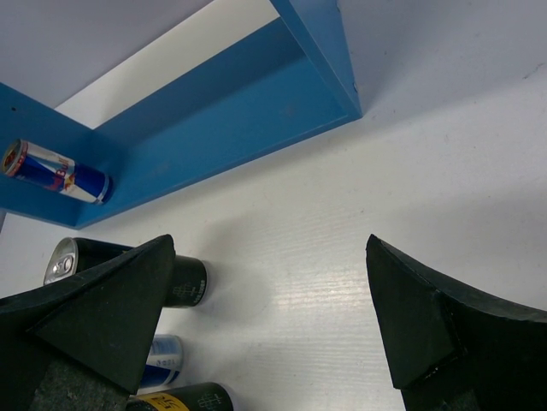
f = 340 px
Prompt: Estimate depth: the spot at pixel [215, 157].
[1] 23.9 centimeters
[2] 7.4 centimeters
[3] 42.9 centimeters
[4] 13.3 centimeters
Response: [3]

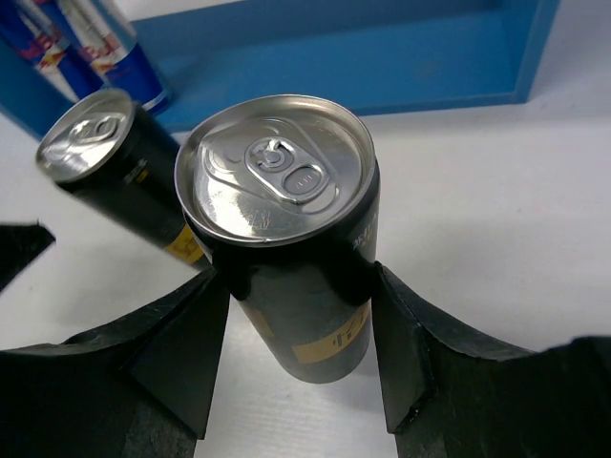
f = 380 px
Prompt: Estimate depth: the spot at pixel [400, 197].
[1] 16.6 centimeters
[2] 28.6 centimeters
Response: [2]

